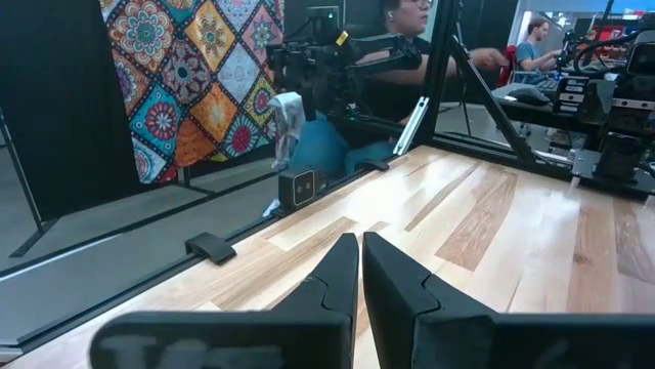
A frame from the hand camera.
Q1. the camera and the spot at pixel (86,223) more than 3m apart?
A1. no

Q2. Where along the depth axis is the spot at pixel (148,327), counting from the camera?
A2. 0.04m

Q3. Find the distance between the spot at pixel (79,234) and the camera.
A3. 1.54m

